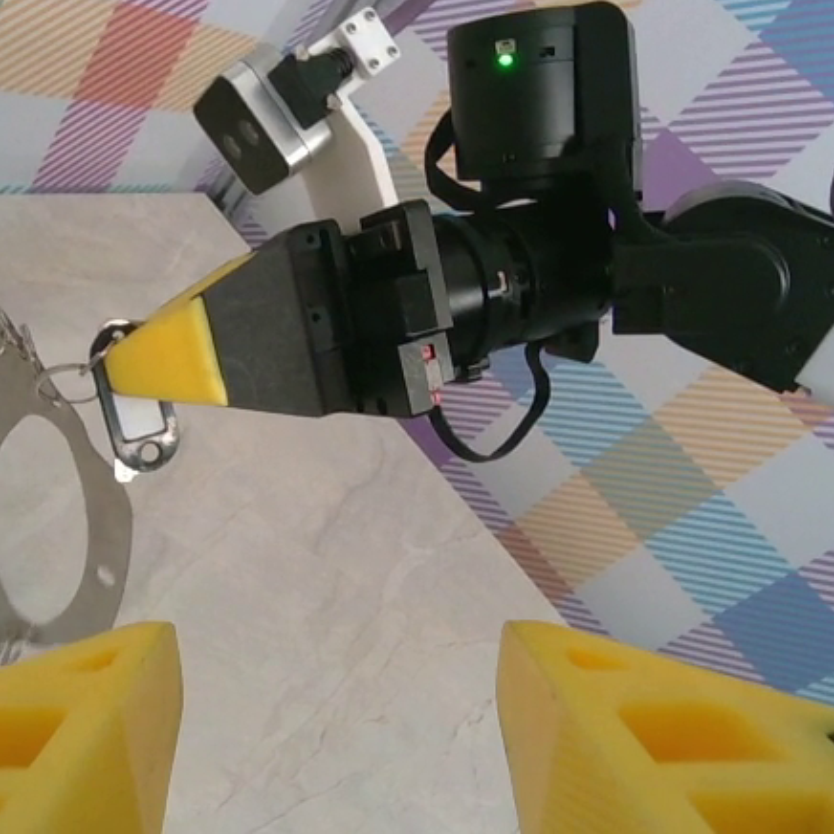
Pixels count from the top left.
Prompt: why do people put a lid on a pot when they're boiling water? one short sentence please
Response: a lid traps the heat so the water boils faster.

Prompt: Quick one: is the green light seen at (504, 58) leftward of the tool tip? Return a boolean.
Response: false

Prompt: Self-check: in my camera frame, up or down to aim at the green light seen at (504, 58)? Reply in plain English.
Response: In the camera picture, the jaws need to travel toward the green light seen at (504, 58) by going up.

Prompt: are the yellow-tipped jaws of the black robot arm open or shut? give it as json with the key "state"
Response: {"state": "shut"}

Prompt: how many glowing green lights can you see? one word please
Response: one

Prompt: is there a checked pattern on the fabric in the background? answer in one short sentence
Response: yes, the fabric has a colourful checked pattern.

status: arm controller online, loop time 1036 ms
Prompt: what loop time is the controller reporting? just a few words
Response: 1036 ms

